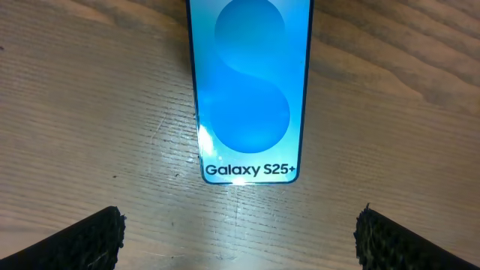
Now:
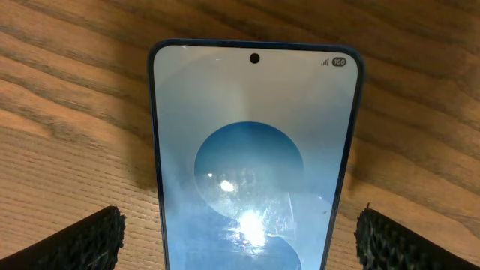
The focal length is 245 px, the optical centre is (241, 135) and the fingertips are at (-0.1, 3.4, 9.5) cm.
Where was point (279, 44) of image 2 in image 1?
out of view
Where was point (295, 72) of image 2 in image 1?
out of view
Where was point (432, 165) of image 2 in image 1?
[369, 28]
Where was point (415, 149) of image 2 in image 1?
[357, 17]
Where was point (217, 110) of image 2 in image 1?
out of view
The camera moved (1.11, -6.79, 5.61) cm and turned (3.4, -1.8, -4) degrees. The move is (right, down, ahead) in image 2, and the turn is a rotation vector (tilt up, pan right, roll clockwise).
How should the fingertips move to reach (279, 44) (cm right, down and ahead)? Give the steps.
Same point in image 1: out of view, so can't triangulate
Depth ≈ 8.4 cm
Right of the camera = (x - centre x) · depth / focal length = (279 - 241) · 8.4 / 245 = 1.3 cm
Down from the camera = (y - centre y) · depth / focal length = (44 - 135) · 8.4 / 245 = -3.1 cm
From the fingertips = (right, down, depth) - fingertips = (1.3, -3.1, 8.4) - (-0.1, 3.4, 9.5) = (1.4, -6.5, -1.1) cm
Between the fingers? no
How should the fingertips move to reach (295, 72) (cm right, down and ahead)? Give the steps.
Same point in image 1: out of view, so can't triangulate
Depth ≈ 8.6 cm
Right of the camera = (x - centre x) · depth / focal length = (295 - 241) · 8.6 / 245 = 1.9 cm
Down from the camera = (y - centre y) · depth / focal length = (72 - 135) · 8.6 / 245 = -2.2 cm
From the fingertips = (right, down, depth) - fingertips = (1.9, -2.2, 8.6) - (-0.1, 3.4, 9.5) = (2.0, -5.6, -0.9) cm
Between the fingers? no
